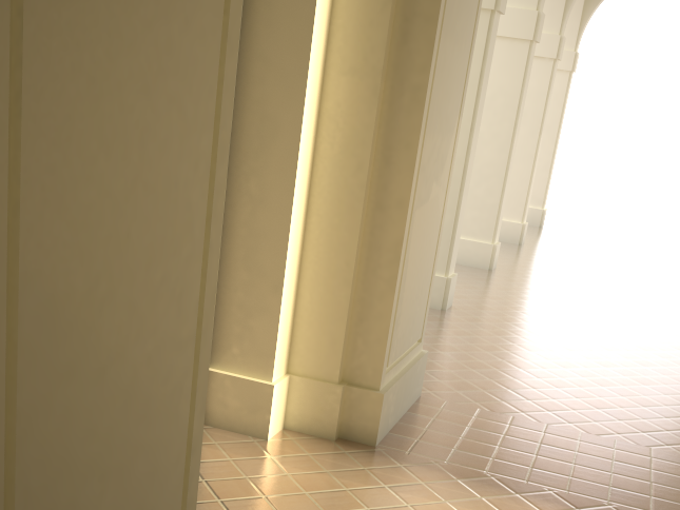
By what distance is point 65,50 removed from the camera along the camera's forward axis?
2531 millimetres

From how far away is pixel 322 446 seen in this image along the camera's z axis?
668 cm

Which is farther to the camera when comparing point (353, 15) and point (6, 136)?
point (353, 15)

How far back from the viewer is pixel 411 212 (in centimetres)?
674

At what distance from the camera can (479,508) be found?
5950mm

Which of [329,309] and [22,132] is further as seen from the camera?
[329,309]

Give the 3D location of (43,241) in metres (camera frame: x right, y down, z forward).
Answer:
(-0.80, -0.03, 2.54)

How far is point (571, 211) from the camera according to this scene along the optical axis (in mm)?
28179

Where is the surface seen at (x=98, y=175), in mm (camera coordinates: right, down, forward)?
(-694, -221, 2757)

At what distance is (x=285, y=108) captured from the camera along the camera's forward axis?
636 cm

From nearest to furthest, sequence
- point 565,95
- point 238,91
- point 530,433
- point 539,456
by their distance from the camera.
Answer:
1. point 238,91
2. point 539,456
3. point 530,433
4. point 565,95

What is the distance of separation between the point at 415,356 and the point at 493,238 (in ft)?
26.0

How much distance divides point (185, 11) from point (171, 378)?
49.4 inches

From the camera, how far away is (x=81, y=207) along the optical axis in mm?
2695

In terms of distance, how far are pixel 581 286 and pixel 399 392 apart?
28.7 ft

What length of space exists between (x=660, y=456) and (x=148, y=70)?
19.6ft

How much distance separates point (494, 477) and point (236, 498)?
78.7 inches

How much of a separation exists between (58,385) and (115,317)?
335mm

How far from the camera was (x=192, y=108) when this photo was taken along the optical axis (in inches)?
128

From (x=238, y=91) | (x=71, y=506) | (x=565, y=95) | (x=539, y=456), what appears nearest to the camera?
(x=71, y=506)

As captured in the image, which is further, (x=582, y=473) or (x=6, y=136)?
(x=582, y=473)

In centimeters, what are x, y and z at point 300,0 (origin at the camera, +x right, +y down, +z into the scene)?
(-24, -158, 624)

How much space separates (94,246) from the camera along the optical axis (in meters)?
2.78
